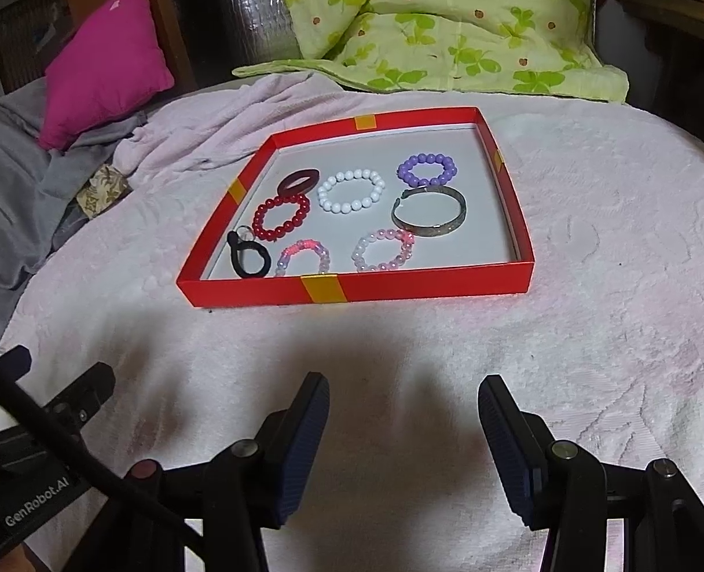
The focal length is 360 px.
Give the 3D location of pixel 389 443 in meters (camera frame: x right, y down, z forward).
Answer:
(0.019, 0.085, 0.178)

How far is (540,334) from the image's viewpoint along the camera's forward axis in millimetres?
199

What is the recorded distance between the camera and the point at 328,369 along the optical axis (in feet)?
0.72

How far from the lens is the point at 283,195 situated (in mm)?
350

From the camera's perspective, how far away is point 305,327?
0.807 ft

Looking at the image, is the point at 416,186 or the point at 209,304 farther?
the point at 416,186

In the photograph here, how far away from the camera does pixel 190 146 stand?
538 millimetres

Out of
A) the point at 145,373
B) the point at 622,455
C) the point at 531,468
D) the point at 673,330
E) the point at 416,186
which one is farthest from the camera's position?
the point at 416,186

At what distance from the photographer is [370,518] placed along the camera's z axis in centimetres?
15.3

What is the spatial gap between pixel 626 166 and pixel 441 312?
12.18 inches

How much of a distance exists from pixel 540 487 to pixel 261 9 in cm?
113.3

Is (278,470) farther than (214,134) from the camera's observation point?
No

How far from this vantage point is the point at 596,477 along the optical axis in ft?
0.18

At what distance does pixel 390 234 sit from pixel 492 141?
149 millimetres

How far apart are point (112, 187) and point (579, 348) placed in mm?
757

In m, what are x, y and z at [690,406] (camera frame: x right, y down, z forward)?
(0.206, 0.076, 0.135)

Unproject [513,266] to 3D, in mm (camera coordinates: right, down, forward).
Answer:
(100, -13, 204)

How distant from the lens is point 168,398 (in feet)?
0.77

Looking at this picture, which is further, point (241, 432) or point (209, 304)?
point (209, 304)

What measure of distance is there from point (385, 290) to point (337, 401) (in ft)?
0.26

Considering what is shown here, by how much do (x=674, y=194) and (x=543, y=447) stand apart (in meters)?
0.38

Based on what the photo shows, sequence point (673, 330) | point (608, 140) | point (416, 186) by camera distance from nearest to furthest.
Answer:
point (673, 330) < point (416, 186) < point (608, 140)

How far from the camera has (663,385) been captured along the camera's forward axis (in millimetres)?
152
